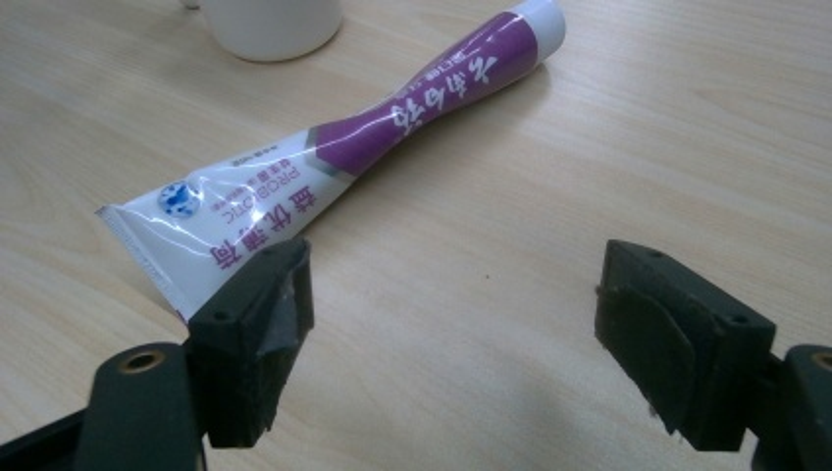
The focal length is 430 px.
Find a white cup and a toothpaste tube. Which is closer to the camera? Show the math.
White cup: pixel (267, 30), depth ≈ 20.4 cm
Toothpaste tube: pixel (191, 228), depth ≈ 13.5 cm
Comparison: 13.5 < 20.4
Answer: toothpaste tube
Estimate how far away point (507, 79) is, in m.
0.183
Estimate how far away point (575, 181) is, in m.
0.171
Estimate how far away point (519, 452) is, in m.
0.120
